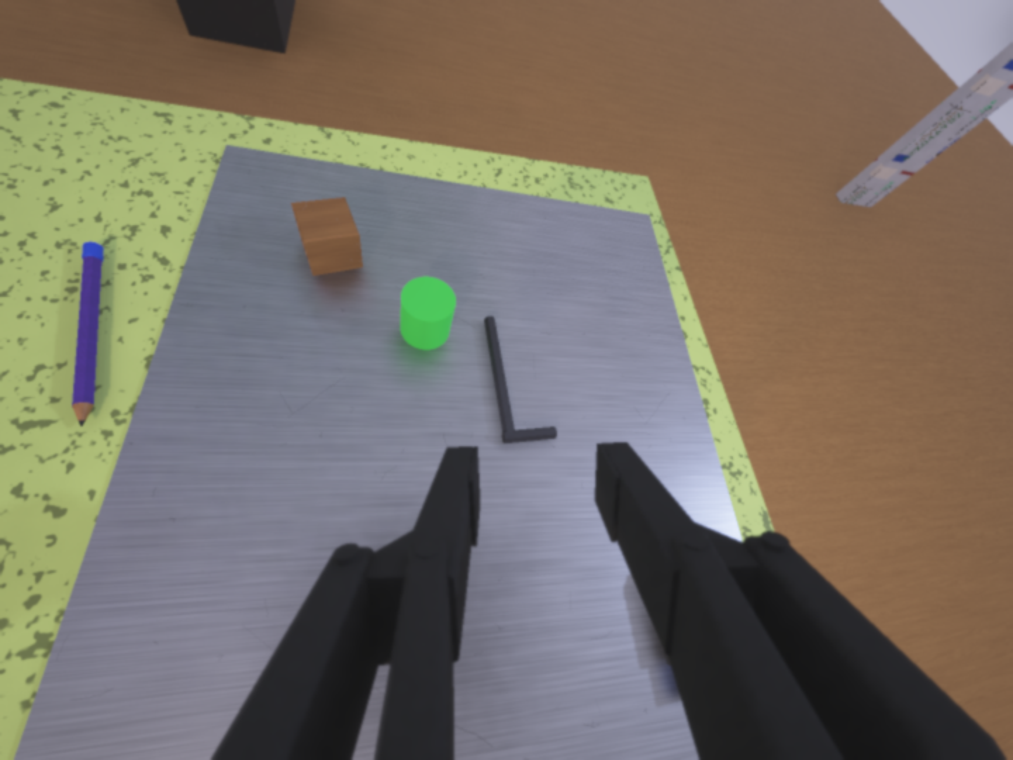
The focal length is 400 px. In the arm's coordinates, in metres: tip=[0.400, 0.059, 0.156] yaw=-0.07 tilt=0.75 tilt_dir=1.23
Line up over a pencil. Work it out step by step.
Pencil: at (87, 331)
Going straight down, the gripper lands at: (484, 511)
Offset right in the picture ≈ -0.191 m
Offset up in the picture ≈ 0.079 m
Picture right, in the arm's axes = (cos(yaw), sin(yaw)) = (cos(-0.07), sin(-0.07)) = (0.998, -0.070)
Picture up, in the arm's axes = (-sin(yaw), cos(yaw)) = (0.070, 0.998)
Move = offset right * picture right + offset up * picture up = -0.191 * (0.998, -0.070) + 0.079 * (0.070, 0.998) = (-0.185, 0.092) m
Goal = tip + move = (0.400, 0.059) + (-0.185, 0.092) = (0.215, 0.151) m
Distance to move = sqrt((-0.185)^2 + 0.092^2) = 0.207 m
Lined up already (within 0.02 m)? 0.207 >= 0.02, so no
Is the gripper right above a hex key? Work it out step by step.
Hex key: at (504, 397)
Going straight down, the gripper lands at: (484, 511)
Offset right in the picture ≈ 0.010 m
Offset up in the picture ≈ 0.060 m
Picture right, in the arm's axes = (cos(yaw), sin(yaw)) = (cos(-0.07), sin(-0.07)) = (0.998, -0.070)
Picture up, in the arm's axes = (-sin(yaw), cos(yaw)) = (0.070, 0.998)
Move = offset right * picture right + offset up * picture up = 0.010 * (0.998, -0.070) + 0.060 * (0.070, 0.998) = (0.014, 0.059) m
Goal = tip + move = (0.400, 0.059) + (0.014, 0.059) = (0.414, 0.118) m
Distance to move = sqrt(0.014^2 + 0.059^2) = 0.061 m
Lined up (within 0.02 m)? 0.061 >= 0.02, so no
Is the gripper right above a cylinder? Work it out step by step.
Cylinder: at (427, 313)
Going straight down, the gripper lands at: (484, 511)
Offset right in the picture ≈ -0.037 m
Offset up in the picture ≈ 0.095 m
Picture right, in the arm's axes = (cos(yaw), sin(yaw)) = (cos(-0.07), sin(-0.07)) = (0.998, -0.070)
Picture up, in the arm's axes = (-sin(yaw), cos(yaw)) = (0.070, 0.998)
Move = offset right * picture right + offset up * picture up = -0.037 * (0.998, -0.070) + 0.095 * (0.070, 0.998) = (-0.030, 0.097) m
Goal = tip + move = (0.400, 0.059) + (-0.030, 0.097) = (0.370, 0.156) m
Distance to move = sqrt((-0.030)^2 + 0.097^2) = 0.102 m
Lined up (within 0.02 m)? 0.102 >= 0.02, so no
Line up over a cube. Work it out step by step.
Cube: at (328, 235)
Going straight down, the gripper lands at: (484, 511)
Offset right in the picture ≈ -0.091 m
Offset up in the picture ≈ 0.138 m
Picture right, in the arm's axes = (cos(yaw), sin(yaw)) = (cos(-0.07), sin(-0.07)) = (0.998, -0.070)
Picture up, in the arm's axes = (-sin(yaw), cos(yaw)) = (0.070, 0.998)
Move = offset right * picture right + offset up * picture up = -0.091 * (0.998, -0.070) + 0.138 * (0.070, 0.998) = (-0.081, 0.144) m
Goal = tip + move = (0.400, 0.059) + (-0.081, 0.144) = (0.319, 0.203) m
Distance to move = sqrt((-0.081)^2 + 0.144^2) = 0.165 m
Lined up already (within 0.02 m)? 0.165 >= 0.02, so no
